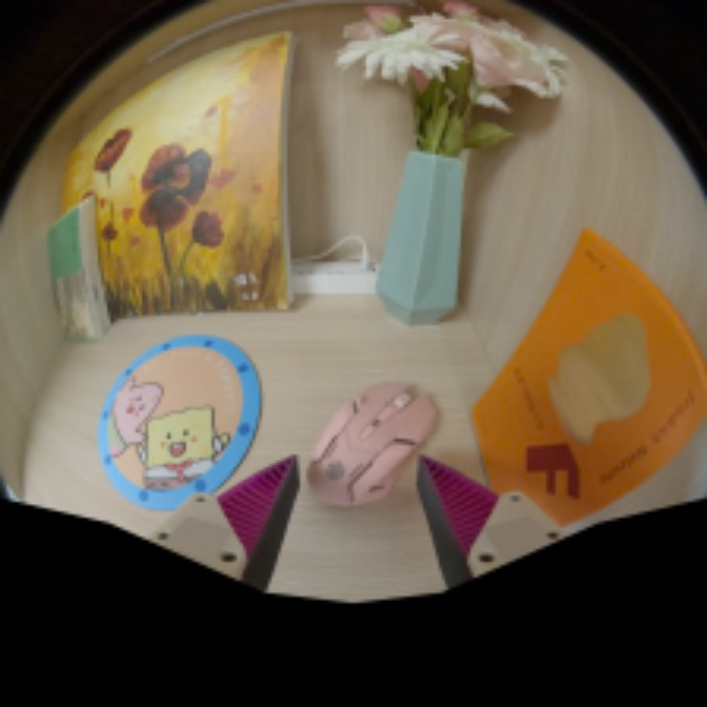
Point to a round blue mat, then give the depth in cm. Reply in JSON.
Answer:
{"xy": [187, 421], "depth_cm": 22.4}

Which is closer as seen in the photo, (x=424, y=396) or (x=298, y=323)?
(x=424, y=396)

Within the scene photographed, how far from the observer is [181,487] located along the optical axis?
17.8 cm

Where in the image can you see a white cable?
(367, 257)

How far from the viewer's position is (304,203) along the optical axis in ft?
1.15

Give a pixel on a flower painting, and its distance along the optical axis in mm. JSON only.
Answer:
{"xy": [184, 181], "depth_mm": 232}

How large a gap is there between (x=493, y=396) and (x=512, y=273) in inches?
5.12

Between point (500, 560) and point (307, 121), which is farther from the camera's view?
point (307, 121)

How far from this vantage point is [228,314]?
339 mm

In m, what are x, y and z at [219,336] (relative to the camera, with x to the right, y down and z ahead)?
(-0.165, -0.020, 0.311)

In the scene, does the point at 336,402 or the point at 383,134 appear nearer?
the point at 336,402

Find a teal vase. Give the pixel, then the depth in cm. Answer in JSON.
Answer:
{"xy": [421, 235], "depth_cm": 24.1}

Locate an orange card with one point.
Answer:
[594,386]

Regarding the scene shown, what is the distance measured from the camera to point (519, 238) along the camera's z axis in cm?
21.9

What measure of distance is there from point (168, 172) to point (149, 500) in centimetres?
36.0

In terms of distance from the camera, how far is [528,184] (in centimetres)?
18.2

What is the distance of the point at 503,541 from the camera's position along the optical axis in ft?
0.22

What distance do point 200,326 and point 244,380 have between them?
4.88 inches

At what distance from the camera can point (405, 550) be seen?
0.16 metres

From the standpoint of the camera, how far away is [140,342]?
30.0 centimetres

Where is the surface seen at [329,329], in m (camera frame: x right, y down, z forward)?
(-0.028, -0.027, 0.323)

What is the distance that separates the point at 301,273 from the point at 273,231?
0.09m

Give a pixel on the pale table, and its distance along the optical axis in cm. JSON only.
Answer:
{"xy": [317, 342], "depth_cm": 30.7}
